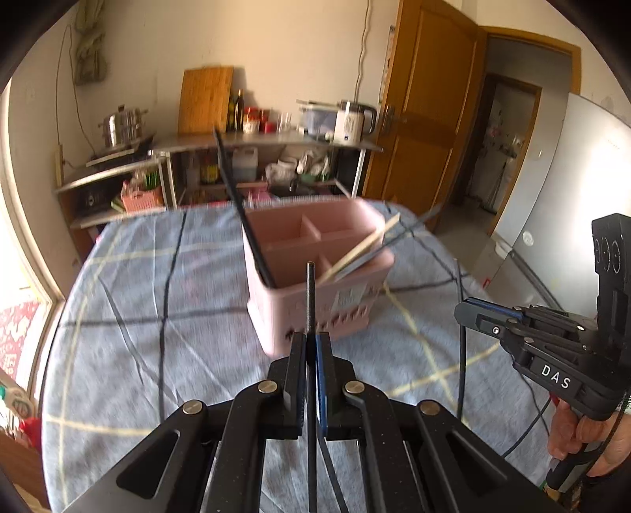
I'd like to know the distance between the surface at (239, 466) and the surface at (303, 272). In mm, please. Leave out the unit. 213
Estimate the camera's range to the surface at (239, 466). In mm, please. Leave out the unit. 46
Is the surface at (303, 272) farther from the camera than the surface at (407, 212), or is it the other way around? surface at (407, 212)
Which sits closer to the camera, the surface at (409, 375) or the surface at (321, 469), in this frame? surface at (321, 469)
